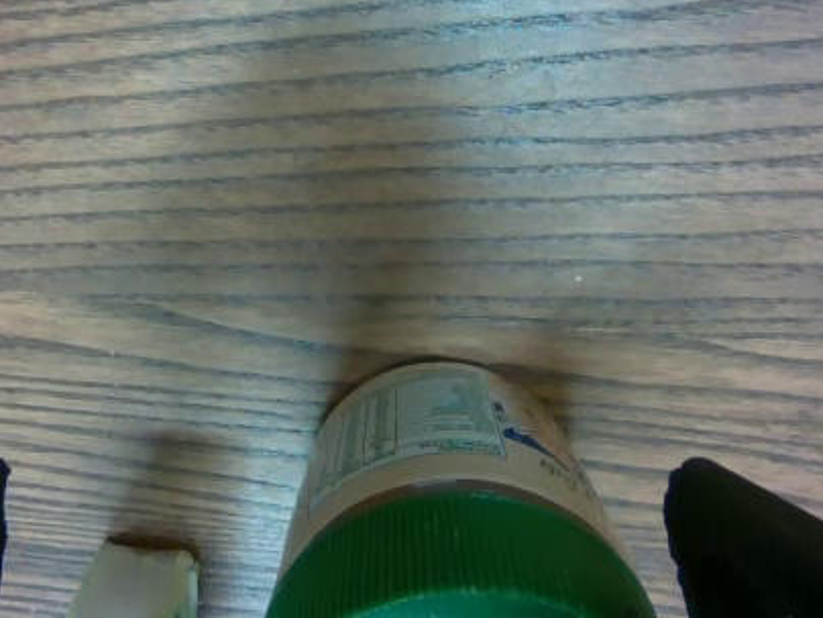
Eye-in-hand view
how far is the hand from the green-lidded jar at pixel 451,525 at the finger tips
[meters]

0.016

